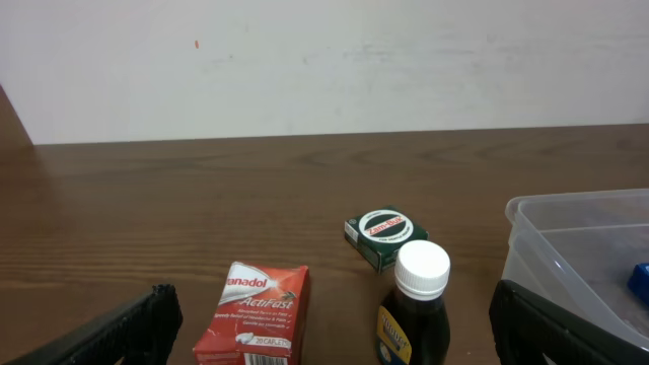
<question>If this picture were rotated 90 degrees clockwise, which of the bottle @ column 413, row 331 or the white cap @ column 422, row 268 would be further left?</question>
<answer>the bottle</answer>
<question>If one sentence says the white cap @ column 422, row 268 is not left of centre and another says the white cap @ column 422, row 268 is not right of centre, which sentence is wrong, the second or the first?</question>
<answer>the second</answer>
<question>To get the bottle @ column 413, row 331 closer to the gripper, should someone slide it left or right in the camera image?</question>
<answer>left</answer>
